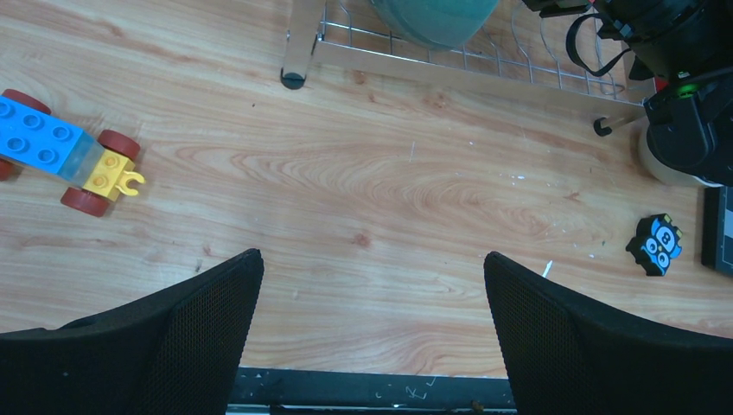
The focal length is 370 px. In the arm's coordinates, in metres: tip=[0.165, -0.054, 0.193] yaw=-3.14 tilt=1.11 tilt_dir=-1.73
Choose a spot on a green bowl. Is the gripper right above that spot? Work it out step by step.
Green bowl: pixel (436, 23)
Spot straight below the gripper: (304, 274)
Offset right in the picture ≈ 0.068 m
Offset up in the picture ≈ 0.180 m
Picture right, in the arm's axes = (cos(yaw), sin(yaw)) = (cos(-3.14), sin(-3.14)) = (-1.000, -0.002)
Picture up, in the arm's axes = (-sin(yaw), cos(yaw)) = (0.002, -1.000)
Move = offset right · picture right + offset up · picture up = 0.068 · (-1.000, -0.002) + 0.180 · (0.002, -1.000) = (-0.068, -0.180) m
New position = tip + move = (0.165, -0.054) + (-0.068, -0.180) = (0.097, -0.234) m
Distance to move = √((-0.068)² + (-0.180)²) = 0.192 m
Lined up (within 0.02 m)? 0.192 ≥ 0.02, so no
